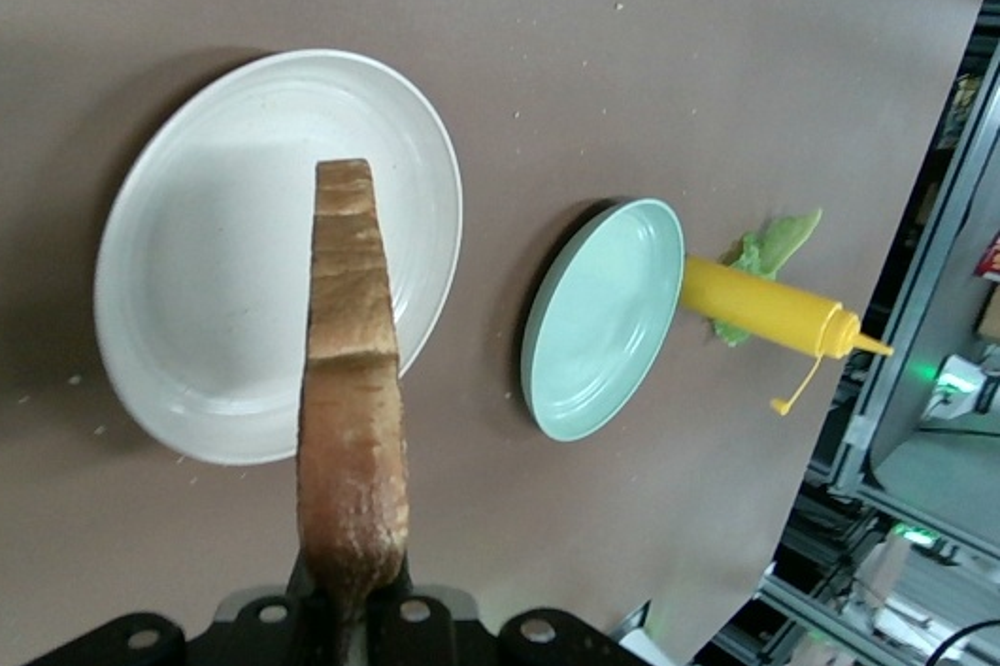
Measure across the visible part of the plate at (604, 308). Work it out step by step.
Physical span ≈ 19.8 cm
Opposite edges: (544, 430), (658, 201)
Span in pixels = sqrt((658 - 544)^2 + (430 - 201)^2) = 256 px
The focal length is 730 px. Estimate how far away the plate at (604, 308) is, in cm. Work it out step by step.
Depth = focal length * physical span / span in pixels = 730 * 19.8 / 256 = 56.5 cm
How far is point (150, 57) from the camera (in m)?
0.285
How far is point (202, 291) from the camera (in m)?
0.320
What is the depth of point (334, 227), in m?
0.176
